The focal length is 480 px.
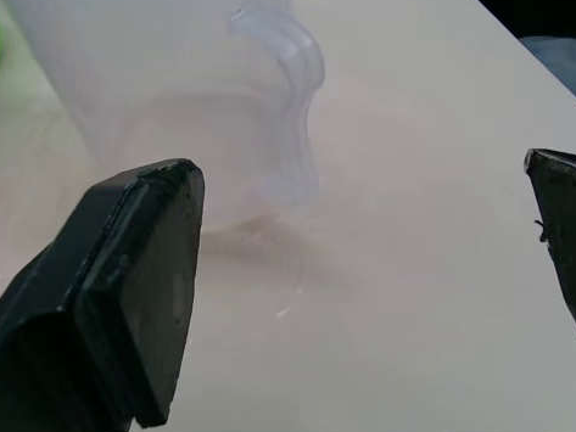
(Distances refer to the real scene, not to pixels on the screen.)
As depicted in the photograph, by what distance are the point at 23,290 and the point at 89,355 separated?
0.036 feet

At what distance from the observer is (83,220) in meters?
0.066

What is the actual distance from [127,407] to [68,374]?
1.0 centimetres

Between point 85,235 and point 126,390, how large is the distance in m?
0.021

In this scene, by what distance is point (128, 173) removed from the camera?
0.080 meters

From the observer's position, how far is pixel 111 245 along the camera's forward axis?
0.201 feet

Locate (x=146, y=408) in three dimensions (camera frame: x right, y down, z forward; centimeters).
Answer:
(-1.9, 2.7, 6.8)

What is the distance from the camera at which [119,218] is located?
0.215 feet

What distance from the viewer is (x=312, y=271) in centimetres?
19.7

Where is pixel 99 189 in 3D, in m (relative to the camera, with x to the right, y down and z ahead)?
(-0.028, -0.004, 0.073)

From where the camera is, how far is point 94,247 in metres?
0.061

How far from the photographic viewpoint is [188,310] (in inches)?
3.23

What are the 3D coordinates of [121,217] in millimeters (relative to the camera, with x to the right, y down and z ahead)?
(-22, 0, 66)

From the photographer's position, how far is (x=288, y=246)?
8.09 inches

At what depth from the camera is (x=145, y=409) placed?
0.225ft
